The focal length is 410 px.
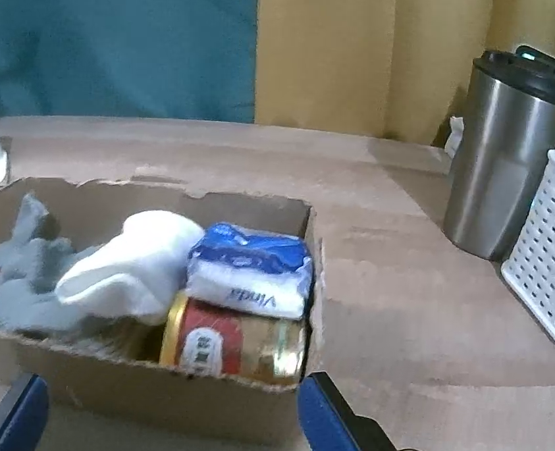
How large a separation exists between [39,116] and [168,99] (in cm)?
19.6

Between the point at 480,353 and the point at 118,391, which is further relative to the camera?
the point at 480,353

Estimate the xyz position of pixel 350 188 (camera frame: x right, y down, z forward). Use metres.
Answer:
(0.073, -0.037, 0.399)

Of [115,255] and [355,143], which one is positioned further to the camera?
[355,143]

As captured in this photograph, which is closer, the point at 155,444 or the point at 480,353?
the point at 155,444

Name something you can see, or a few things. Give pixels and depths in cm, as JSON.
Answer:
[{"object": "blue-white tissue pack", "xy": [251, 265], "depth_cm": 19.0}, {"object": "low cardboard box", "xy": [113, 384], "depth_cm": 15.1}, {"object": "white sock", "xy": [133, 265], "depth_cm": 17.4}, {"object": "red-gold can", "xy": [232, 344], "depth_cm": 16.7}, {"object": "steel tumbler", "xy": [502, 153], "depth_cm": 28.0}]

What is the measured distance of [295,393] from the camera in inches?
5.69

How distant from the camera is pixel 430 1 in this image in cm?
39.8

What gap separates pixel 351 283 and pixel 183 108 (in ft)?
1.062

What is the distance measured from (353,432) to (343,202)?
0.302 meters

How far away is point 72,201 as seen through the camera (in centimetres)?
23.8

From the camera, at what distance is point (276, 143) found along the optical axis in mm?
465

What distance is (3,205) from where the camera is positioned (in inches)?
9.44

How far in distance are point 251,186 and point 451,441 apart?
10.81 inches

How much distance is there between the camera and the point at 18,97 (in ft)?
1.527

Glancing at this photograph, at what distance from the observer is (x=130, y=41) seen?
42.4cm

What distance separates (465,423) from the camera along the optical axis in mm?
206

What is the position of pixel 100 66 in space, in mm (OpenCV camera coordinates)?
(-207, -205, 442)
